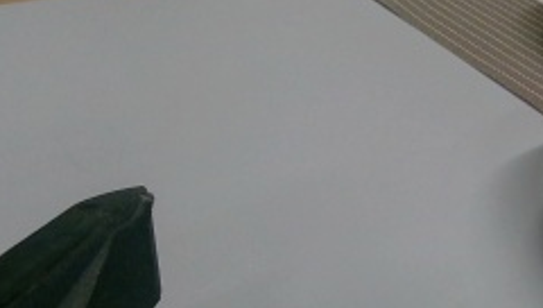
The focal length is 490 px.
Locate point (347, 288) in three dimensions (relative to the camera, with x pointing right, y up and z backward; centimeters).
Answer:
(3.2, -5.7, -20.2)

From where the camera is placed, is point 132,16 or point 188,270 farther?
point 132,16

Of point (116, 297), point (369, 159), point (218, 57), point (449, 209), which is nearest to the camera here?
point (116, 297)

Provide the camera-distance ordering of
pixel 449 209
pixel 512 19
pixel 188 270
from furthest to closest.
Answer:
pixel 512 19 → pixel 449 209 → pixel 188 270

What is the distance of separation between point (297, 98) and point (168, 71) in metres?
0.082

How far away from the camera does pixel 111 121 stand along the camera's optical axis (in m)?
0.281

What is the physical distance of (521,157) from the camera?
270 mm

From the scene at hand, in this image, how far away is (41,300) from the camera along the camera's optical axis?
6.2 cm

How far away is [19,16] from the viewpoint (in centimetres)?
35.9

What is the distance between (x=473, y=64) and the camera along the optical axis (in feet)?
1.125

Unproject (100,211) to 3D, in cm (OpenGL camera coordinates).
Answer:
(-2.6, -0.9, -8.1)

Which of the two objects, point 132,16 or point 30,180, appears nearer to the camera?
point 30,180

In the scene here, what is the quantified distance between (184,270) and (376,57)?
209 mm

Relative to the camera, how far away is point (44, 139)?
26.7cm

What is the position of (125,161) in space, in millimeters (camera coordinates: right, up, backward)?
(-71, -4, -257)

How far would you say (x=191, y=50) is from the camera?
0.339 meters

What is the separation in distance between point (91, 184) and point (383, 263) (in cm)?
14.1

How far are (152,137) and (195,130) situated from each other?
22 mm

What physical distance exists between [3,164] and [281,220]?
13.5cm

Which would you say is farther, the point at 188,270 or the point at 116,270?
the point at 188,270

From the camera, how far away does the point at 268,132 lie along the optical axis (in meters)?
0.278

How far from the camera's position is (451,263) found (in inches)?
8.37
